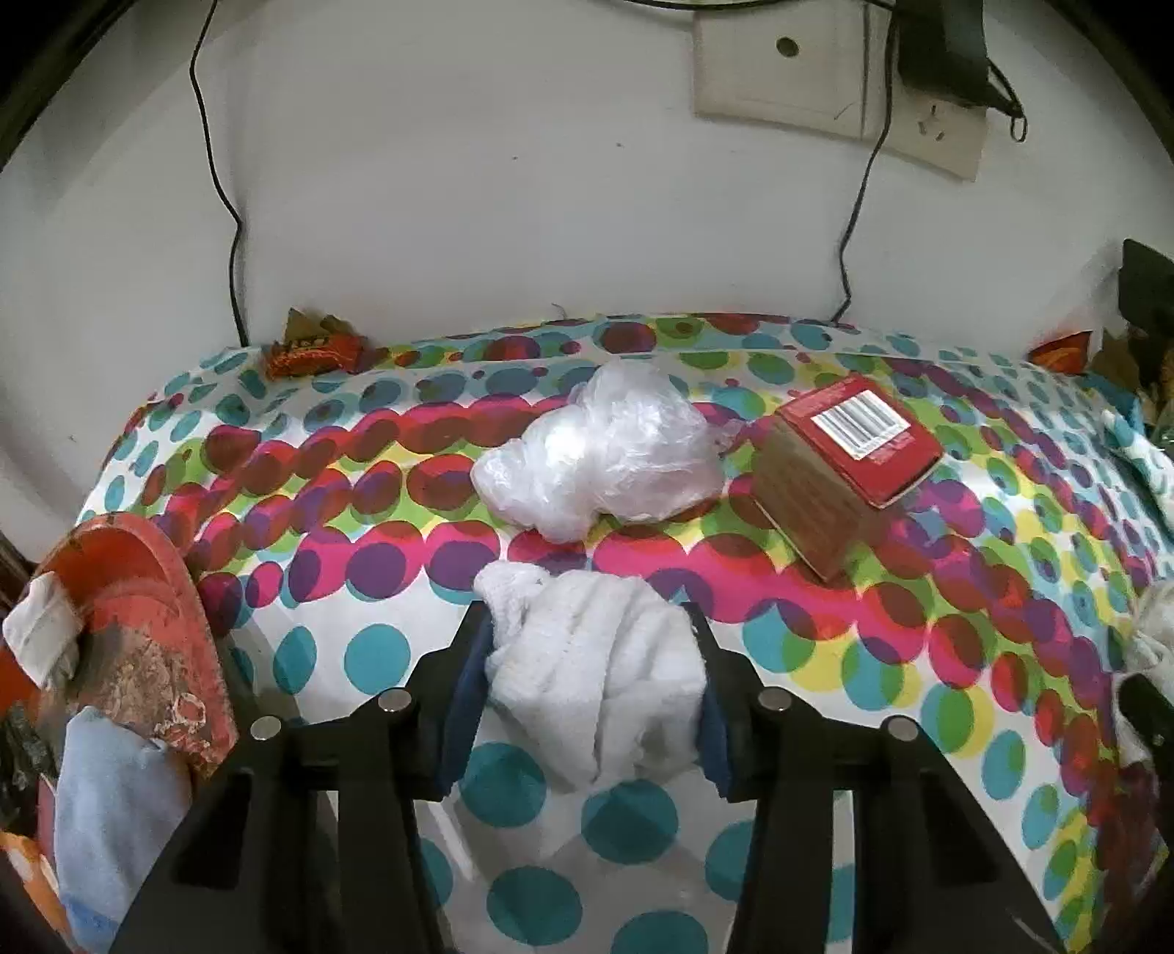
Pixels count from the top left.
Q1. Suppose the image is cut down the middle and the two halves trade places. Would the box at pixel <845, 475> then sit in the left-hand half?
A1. yes

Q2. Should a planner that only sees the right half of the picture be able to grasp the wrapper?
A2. no

